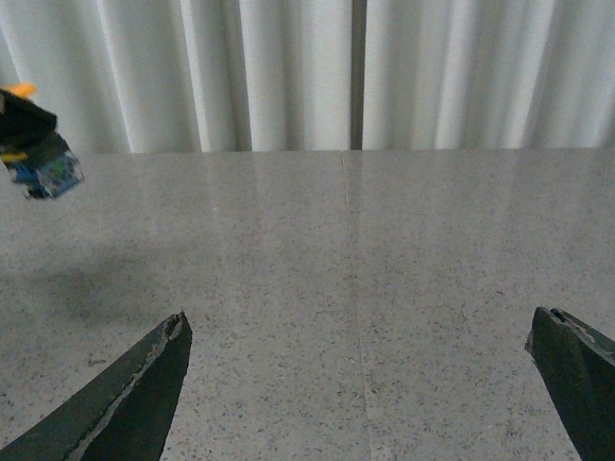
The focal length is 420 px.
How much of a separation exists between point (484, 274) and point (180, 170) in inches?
16.81

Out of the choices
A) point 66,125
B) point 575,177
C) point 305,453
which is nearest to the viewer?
point 305,453

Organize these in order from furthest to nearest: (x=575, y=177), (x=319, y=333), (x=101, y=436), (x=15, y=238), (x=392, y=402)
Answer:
(x=575, y=177), (x=15, y=238), (x=319, y=333), (x=392, y=402), (x=101, y=436)

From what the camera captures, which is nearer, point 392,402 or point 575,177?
point 392,402

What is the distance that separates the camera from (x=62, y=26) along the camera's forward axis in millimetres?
613

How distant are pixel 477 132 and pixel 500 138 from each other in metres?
0.04

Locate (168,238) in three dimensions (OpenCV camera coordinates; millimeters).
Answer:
(-146, 8, 446)

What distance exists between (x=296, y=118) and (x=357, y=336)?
0.46 metres

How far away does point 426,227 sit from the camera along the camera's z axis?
458 mm

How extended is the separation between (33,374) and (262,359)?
158 millimetres

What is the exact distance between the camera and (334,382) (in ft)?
0.93

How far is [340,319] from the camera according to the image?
335 millimetres

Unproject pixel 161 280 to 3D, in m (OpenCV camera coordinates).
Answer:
(-0.131, 0.045, 0.382)

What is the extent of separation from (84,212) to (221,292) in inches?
9.53

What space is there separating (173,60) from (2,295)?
429 millimetres

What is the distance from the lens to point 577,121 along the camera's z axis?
669 millimetres

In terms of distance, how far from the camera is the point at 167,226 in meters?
0.47

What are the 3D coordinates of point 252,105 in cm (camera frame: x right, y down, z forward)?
(-8.6, -19.5, 65.9)

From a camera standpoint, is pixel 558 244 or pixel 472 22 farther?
pixel 472 22

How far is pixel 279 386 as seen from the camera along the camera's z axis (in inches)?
11.03

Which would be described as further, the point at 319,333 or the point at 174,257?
the point at 174,257

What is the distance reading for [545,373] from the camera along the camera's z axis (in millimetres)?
95

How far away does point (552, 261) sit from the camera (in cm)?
40.0
